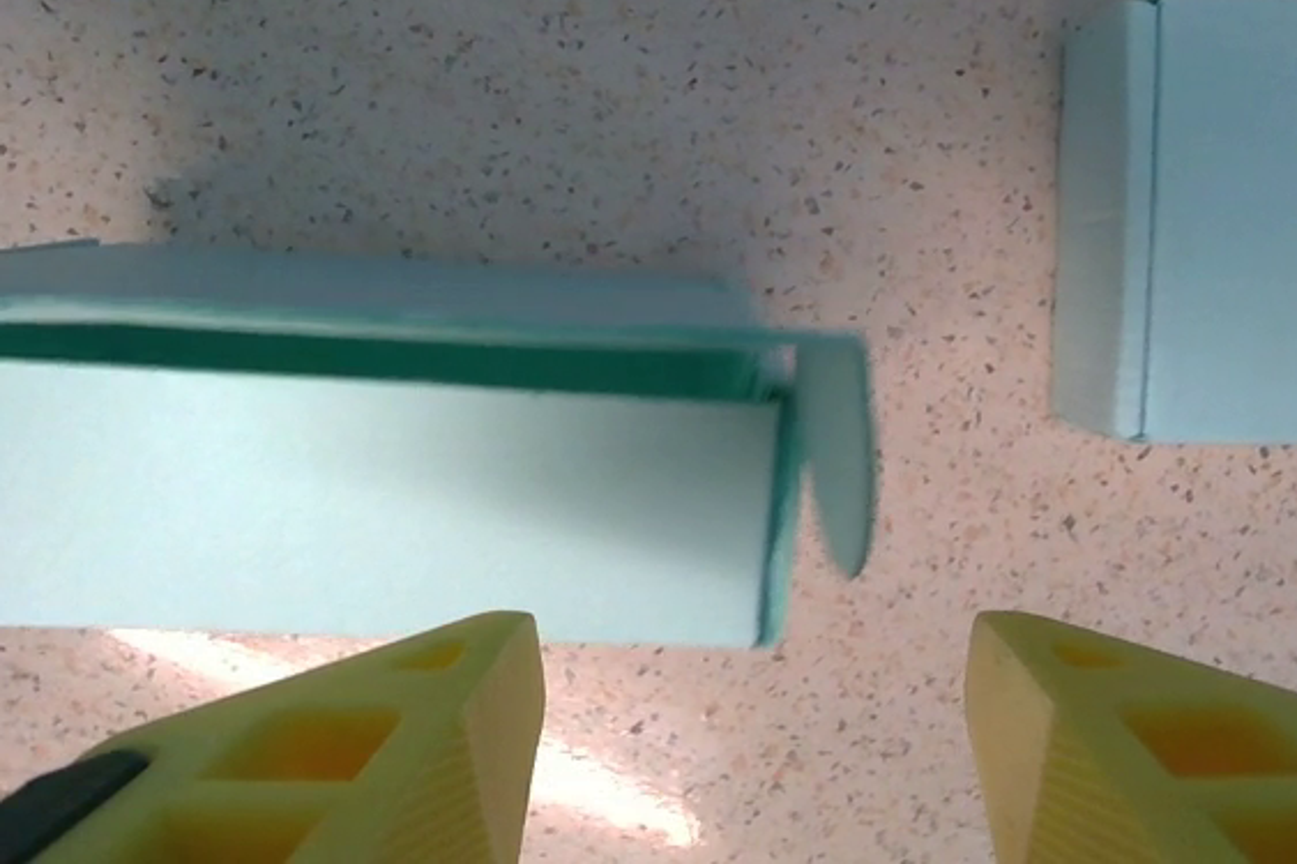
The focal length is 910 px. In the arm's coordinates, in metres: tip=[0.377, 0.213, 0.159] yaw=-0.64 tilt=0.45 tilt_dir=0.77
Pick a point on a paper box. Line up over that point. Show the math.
Paper box: pixel (272, 443)
Spot straight below the gripper: (730, 552)
Error right in the image ≈ -0.066 m
Error up in the image ≈ 0.017 m
Image right, in the arm's axes = (cos(yaw), sin(yaw)) = (cos(-0.64), sin(-0.64)) = (0.802, -0.597)
Image up, in the arm's axes = (-sin(yaw), cos(yaw)) = (0.597, 0.802)
Move = error right * image right + error up * image up = -0.066 * (0.802, -0.597) + 0.017 * (0.597, 0.802) = (-0.043, 0.053) m
Goal = tip + move = (0.377, 0.213) + (-0.043, 0.053) = (0.334, 0.266) m
Length of the move = sqrt((-0.043)^2 + 0.053^2) = 0.068 m
Lined up already (within 0.02 m)? 0.068 >= 0.02, so no
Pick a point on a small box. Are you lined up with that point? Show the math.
Small box: pixel (1268, 277)
Spot straight below the gripper: (730, 552)
Error right in the image ≈ 0.126 m
Error up in the image ≈ 0.042 m
Image right, in the arm's axes = (cos(yaw), sin(yaw)) = (cos(-0.64), sin(-0.64)) = (0.802, -0.597)
Image up, in the arm's axes = (-sin(yaw), cos(yaw)) = (0.597, 0.802)
Move = error right * image right + error up * image up = 0.126 * (0.802, -0.597) + 0.042 * (0.597, 0.802) = (0.126, -0.042) m
Goal = tip + move = (0.377, 0.213) + (0.126, -0.042) = (0.503, 0.171) m
Length of the move = sqrt(0.126^2 + (-0.042)^2) = 0.133 m
Lined up (within 0.02 m)? 0.133 >= 0.02, so no
